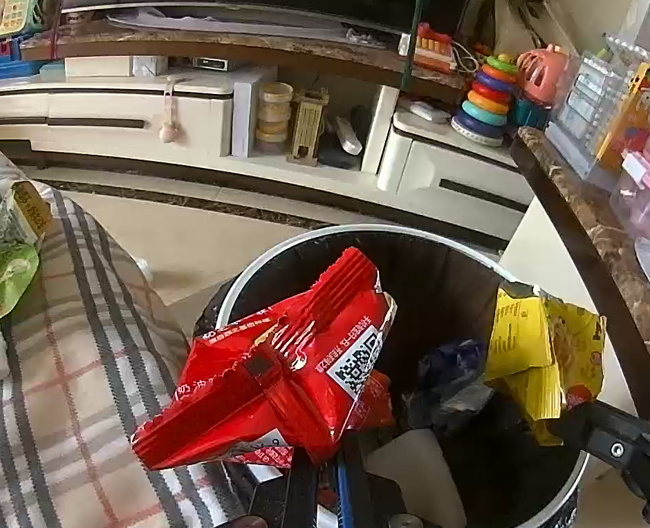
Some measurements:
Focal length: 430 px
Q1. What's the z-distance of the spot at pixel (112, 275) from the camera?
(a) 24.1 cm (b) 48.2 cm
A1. (a) 24.1 cm

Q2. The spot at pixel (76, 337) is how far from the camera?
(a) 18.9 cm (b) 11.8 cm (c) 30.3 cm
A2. (a) 18.9 cm

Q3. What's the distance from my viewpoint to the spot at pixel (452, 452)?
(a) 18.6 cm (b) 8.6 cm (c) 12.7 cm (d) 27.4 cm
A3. (d) 27.4 cm

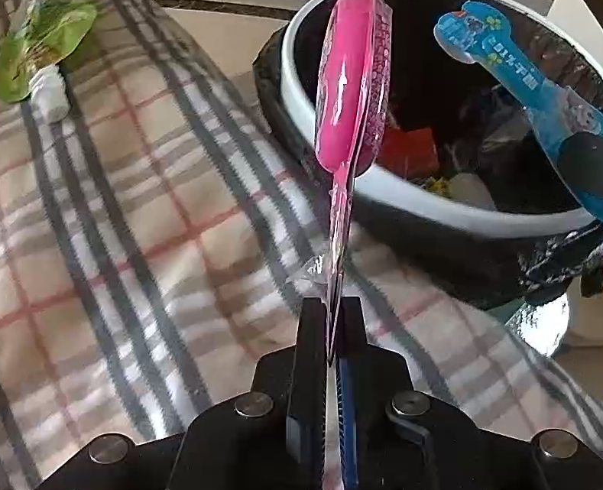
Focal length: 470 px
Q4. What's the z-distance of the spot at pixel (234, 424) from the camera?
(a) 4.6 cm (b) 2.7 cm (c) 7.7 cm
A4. (c) 7.7 cm

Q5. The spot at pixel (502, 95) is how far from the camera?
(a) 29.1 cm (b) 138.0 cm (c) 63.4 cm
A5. (a) 29.1 cm

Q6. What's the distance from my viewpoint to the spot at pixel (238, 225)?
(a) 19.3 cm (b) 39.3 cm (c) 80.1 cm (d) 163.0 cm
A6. (a) 19.3 cm

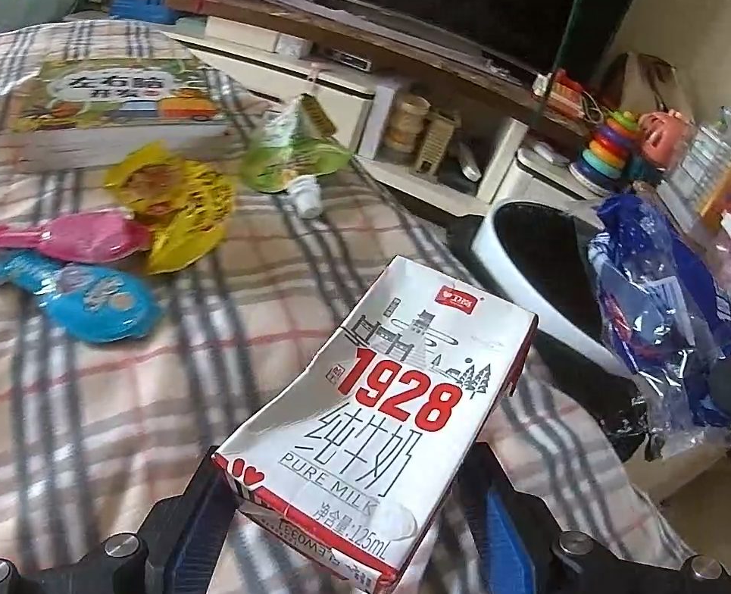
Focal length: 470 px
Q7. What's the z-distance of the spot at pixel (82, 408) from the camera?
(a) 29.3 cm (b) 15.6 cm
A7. (b) 15.6 cm

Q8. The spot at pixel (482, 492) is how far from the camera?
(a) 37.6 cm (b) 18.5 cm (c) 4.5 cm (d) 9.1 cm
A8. (d) 9.1 cm

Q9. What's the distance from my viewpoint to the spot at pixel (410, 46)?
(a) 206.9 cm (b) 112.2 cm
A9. (b) 112.2 cm

